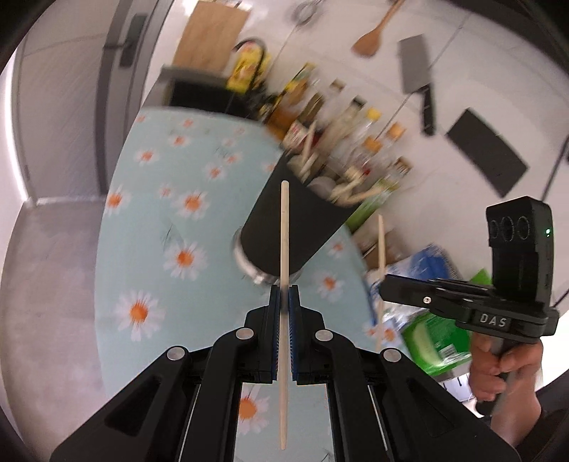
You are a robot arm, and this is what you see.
The camera sees the surface at (381, 94) at a depth of 17.1 inches.
Between the surface at (211, 321) and the surface at (208, 236), the object deeper in the scene is the surface at (208, 236).
The distance between the lens and the surface at (132, 369) is 6.1 inches.
Comparing the surface at (138, 191) and the surface at (129, 137), the smaller distance from the camera belongs to the surface at (138, 191).
From the lens, the surface at (369, 175) is about 17.0 inches away.
